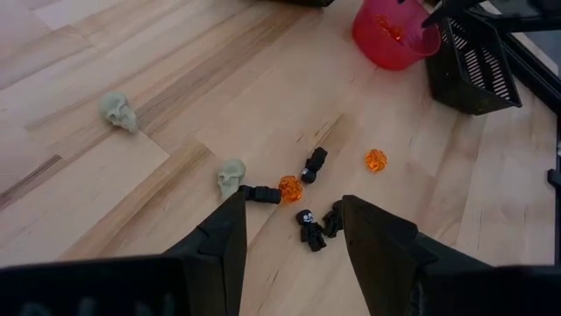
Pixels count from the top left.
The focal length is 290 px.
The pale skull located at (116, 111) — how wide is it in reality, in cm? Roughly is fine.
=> 2 cm
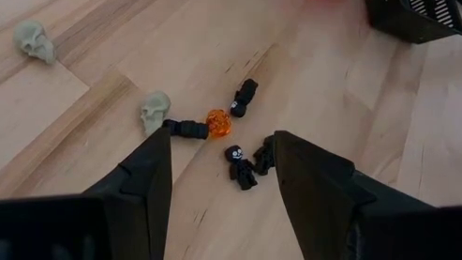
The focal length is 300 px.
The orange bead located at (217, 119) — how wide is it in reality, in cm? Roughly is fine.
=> 2 cm
